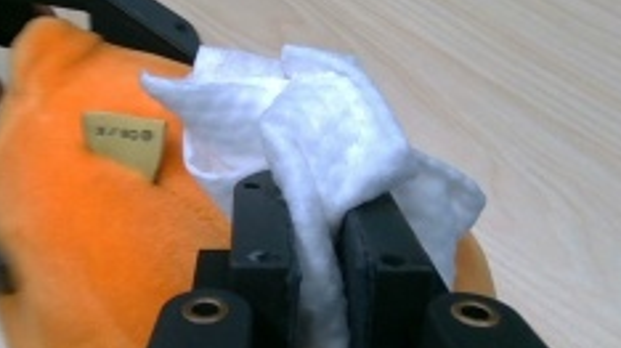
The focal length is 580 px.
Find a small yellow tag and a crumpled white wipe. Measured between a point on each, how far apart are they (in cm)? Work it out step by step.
Small yellow tag: pixel (126, 139), depth ≈ 11.7 cm
Crumpled white wipe: pixel (325, 139), depth ≈ 9.5 cm
Difference across the image ≈ 3.7 cm
Depth difference = 11.7 − 9.5 = 2.2 cm
Straight-line distance = √(difference across the image² + depth difference²) = √(3.7² + 2.2²) = 4.3 cm
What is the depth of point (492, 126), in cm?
24.7
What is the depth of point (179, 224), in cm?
10.9
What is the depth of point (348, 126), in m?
0.096
